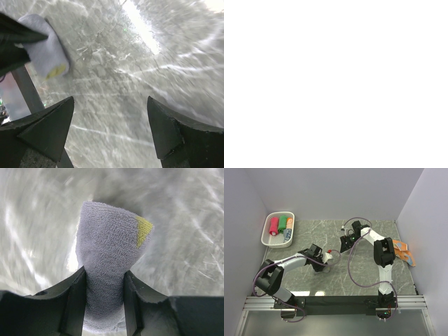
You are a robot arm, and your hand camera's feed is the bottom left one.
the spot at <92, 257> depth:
12 centimeters.
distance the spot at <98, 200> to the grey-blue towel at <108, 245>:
6 centimeters.
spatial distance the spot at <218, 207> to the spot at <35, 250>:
21 centimeters.
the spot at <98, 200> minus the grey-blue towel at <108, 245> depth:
4 centimeters.
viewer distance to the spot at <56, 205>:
14 centimeters.
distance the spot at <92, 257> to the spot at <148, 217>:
8 centimeters.
